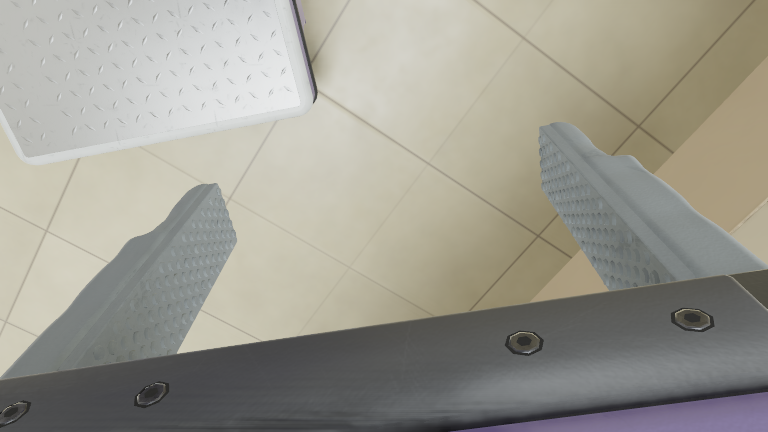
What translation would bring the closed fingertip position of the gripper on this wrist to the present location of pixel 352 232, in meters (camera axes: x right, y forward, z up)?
(-0.068, 0.976, -0.047)

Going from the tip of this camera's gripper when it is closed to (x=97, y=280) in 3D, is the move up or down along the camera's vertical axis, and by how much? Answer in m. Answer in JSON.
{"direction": "down", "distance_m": 0.026}

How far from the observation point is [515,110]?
104.0cm

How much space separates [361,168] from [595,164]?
0.968 metres

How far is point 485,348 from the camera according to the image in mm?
68

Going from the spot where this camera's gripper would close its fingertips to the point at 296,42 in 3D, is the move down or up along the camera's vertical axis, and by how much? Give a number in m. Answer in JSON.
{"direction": "up", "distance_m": 0.256}

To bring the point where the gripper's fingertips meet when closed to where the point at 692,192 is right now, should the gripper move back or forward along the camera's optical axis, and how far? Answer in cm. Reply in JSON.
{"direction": "forward", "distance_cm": 24.2}

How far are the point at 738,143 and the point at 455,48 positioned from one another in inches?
25.50

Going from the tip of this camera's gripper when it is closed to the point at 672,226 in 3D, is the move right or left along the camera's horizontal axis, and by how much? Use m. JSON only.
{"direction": "right", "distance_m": 0.058}

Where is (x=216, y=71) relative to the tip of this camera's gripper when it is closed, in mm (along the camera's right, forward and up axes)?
(-260, 640, 215)

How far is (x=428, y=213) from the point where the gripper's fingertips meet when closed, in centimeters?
95.9

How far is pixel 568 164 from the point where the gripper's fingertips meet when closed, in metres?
0.066

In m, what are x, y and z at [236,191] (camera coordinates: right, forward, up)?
(-0.313, 1.121, 0.052)

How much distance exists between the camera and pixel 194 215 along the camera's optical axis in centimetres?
16.3

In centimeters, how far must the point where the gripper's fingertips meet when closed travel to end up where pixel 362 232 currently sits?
97.8

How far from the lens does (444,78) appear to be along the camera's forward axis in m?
1.014

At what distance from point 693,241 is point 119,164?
117.3cm

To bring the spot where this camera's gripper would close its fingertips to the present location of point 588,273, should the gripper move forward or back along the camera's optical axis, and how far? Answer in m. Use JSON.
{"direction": "forward", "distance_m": 0.301}

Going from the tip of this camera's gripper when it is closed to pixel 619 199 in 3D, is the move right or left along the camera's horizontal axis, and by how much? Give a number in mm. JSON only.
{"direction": "right", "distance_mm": 55}

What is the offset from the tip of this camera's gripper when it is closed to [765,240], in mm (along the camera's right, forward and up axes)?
(252, 162, -27)
